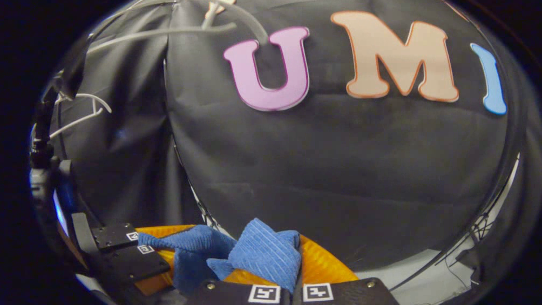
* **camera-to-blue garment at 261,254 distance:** 0.09 meters.
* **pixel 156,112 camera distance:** 0.61 meters.
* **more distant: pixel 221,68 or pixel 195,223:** Pixel 195,223.
